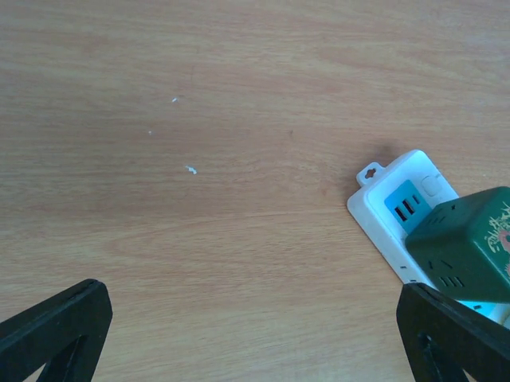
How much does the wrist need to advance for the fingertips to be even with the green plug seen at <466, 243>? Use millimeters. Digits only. 80
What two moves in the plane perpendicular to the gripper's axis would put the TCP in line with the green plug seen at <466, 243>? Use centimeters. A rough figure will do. right 12; down 4
